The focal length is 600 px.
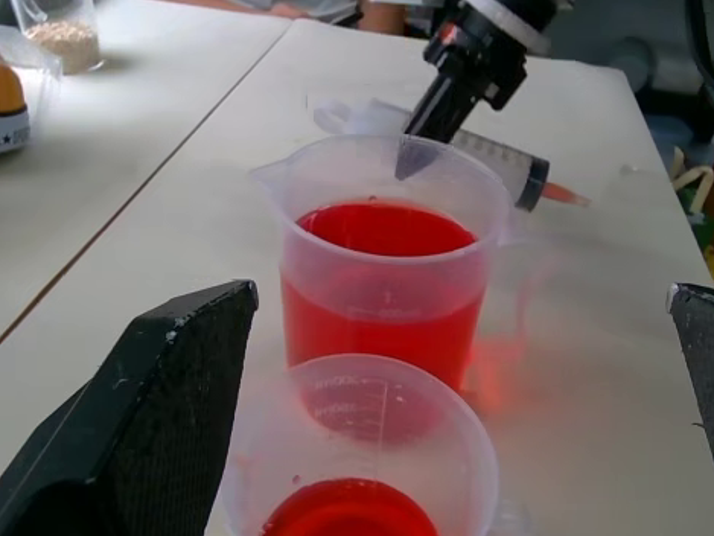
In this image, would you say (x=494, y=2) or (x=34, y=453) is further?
(x=494, y=2)

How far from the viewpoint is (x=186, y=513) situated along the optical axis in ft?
0.242

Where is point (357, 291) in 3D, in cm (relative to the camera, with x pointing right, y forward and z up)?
(0.0, 20.2, -0.8)

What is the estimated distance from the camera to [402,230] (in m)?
0.266

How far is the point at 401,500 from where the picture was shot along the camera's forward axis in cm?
20.9

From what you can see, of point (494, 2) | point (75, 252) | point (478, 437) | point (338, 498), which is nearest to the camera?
point (478, 437)

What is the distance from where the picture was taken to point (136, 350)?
72mm

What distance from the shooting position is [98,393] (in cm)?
6.6

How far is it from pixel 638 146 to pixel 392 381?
0.410 meters

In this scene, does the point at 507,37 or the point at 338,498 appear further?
the point at 507,37

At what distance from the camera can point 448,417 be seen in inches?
7.49

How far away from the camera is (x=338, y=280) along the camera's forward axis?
0.204 m

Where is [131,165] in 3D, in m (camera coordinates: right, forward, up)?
(-0.156, 0.428, 0.072)

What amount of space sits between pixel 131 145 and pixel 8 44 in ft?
0.313

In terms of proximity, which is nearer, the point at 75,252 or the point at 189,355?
the point at 189,355

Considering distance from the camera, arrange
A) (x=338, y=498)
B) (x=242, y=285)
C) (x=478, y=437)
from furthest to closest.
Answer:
(x=338, y=498)
(x=478, y=437)
(x=242, y=285)

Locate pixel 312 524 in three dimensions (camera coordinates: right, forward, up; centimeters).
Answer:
(-1.5, 20.7, -8.8)

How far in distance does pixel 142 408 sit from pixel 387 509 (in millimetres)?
164

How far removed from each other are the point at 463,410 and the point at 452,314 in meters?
0.049

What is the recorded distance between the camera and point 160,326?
7.6cm

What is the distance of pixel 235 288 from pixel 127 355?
0.027 metres

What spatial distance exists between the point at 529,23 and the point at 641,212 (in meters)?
0.194

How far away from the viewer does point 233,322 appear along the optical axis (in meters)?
0.093
